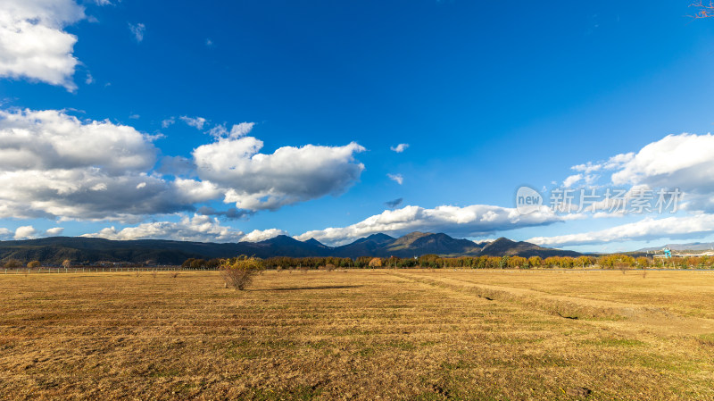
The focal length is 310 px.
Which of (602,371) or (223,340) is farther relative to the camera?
(223,340)

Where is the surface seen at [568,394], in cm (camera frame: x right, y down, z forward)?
(606, 553, 893)

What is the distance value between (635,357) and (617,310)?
43.4 ft

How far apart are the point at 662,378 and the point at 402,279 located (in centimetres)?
6089

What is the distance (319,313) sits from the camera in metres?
21.7

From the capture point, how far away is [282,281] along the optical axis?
58.8m

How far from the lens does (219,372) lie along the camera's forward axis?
10156mm

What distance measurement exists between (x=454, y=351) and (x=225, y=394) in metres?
8.80

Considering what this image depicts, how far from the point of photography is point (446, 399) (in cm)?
848

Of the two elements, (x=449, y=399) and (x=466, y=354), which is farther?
(x=466, y=354)

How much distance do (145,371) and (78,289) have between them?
129ft

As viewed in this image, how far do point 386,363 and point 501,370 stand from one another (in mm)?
3909

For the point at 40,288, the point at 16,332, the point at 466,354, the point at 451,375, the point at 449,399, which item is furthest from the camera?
the point at 40,288

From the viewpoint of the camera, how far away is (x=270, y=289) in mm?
40250

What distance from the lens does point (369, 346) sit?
13586 mm

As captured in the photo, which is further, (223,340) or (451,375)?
(223,340)

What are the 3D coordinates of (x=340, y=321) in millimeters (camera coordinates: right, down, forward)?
(-992, 7295, 18781)

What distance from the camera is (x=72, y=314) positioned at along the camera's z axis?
20516 millimetres

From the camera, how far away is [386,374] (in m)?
10.2

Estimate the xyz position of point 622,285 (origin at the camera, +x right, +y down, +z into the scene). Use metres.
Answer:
(41.98, 13.41, 49.41)

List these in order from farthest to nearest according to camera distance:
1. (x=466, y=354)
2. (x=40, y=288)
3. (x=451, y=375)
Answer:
(x=40, y=288), (x=466, y=354), (x=451, y=375)

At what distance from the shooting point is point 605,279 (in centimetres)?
6481

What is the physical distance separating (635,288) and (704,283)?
68.0 ft
